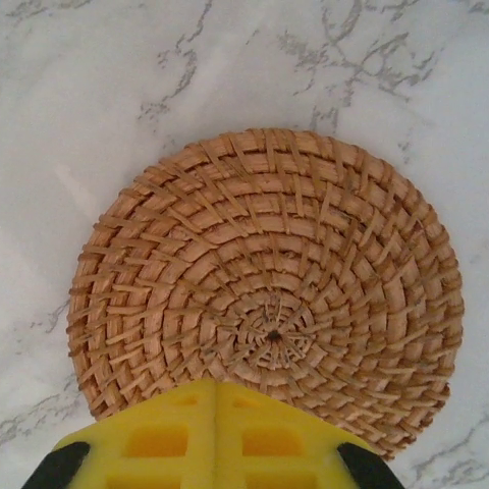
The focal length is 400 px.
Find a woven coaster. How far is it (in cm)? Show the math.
Position in the image: (270, 260)
Edge pixels: (79, 258), (463, 310)
Apparent span = sqrt((463 - 79)^2 + (310 - 258)^2) = 388 px
Real span ≈ 10.4 cm
Distance from the camera = focal length * real span / apparent span = 400 * 10.4 / 388 = 10.7 cm
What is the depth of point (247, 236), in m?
0.10
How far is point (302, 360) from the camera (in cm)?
11.1
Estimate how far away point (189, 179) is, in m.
0.10
